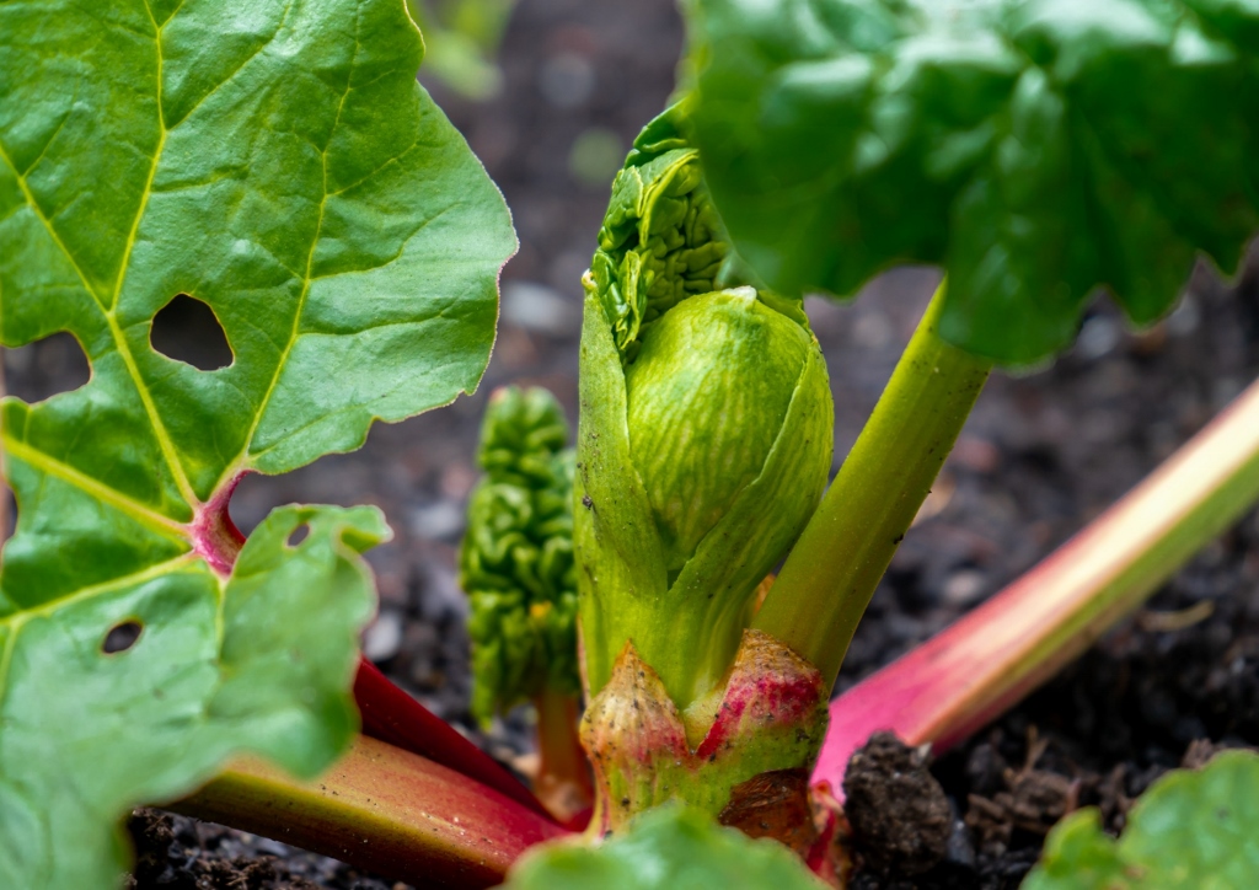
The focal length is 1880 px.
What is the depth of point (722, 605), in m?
0.389
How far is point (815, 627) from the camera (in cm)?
38.3
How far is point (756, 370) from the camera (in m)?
0.367
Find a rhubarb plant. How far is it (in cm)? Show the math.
Pixel: (528, 586)
Edge pixels: (509, 386), (555, 814)
Span in the image = sqrt((555 - 509)**2 + (814 - 386)**2) = 430 px
True span ~ 10.5 cm
Distance from the camera = focal length * true span / span in the image = 1880 * 10.5 / 430 = 45.9 cm
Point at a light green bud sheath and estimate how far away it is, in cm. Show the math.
Pixel: (685, 432)
Edge pixels: (670, 114), (685, 703)
Span in the image = sqrt((685 - 670)**2 + (703 - 114)**2) = 589 px
True span ~ 11.7 cm
Distance from the camera = focal length * true span / span in the image = 1880 * 11.7 / 589 = 37.3 cm
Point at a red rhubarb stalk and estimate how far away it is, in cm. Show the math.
Pixel: (429, 734)
Edge pixels: (354, 684), (547, 815)
Span in the image = sqrt((547 - 354)**2 + (815 - 684)**2) = 233 px
True span ~ 5.0 cm
Distance from the camera = focal length * true span / span in the image = 1880 * 5.0 / 233 = 40.3 cm
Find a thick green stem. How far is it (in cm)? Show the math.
Pixel: (874, 500)
Edge pixels: (794, 647), (942, 284)
Span in the image = sqrt((942 - 794)**2 + (647 - 284)**2) = 392 px
True span ~ 7.7 cm
Distance from the camera = focal length * true span / span in the image = 1880 * 7.7 / 392 = 36.9 cm
